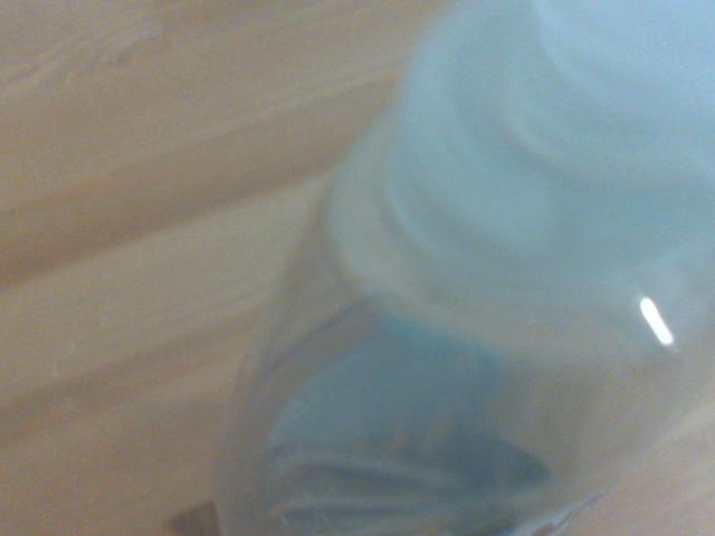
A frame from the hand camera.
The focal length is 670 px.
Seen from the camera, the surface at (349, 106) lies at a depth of 12.1 inches.
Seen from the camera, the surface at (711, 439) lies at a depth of 10.4 inches.
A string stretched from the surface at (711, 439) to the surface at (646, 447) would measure 1.0 inches.
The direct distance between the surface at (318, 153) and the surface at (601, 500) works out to 7.1 inches.
